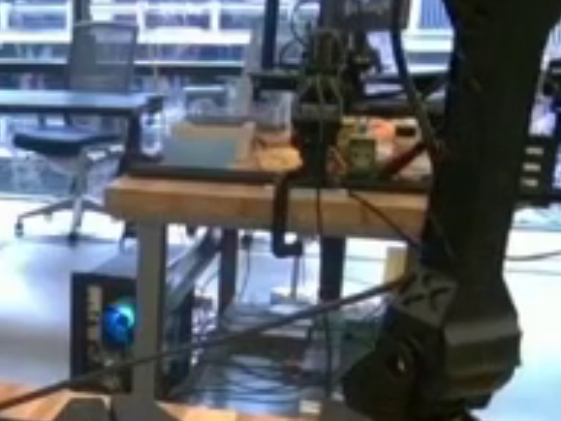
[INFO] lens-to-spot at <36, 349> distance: 11 ft
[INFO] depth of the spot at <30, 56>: 15 ft
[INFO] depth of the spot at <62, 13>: 15 ft
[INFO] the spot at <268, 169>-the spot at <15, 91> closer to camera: the spot at <268, 169>
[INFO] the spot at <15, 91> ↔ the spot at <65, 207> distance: 2 ft
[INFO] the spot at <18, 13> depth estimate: 15 ft
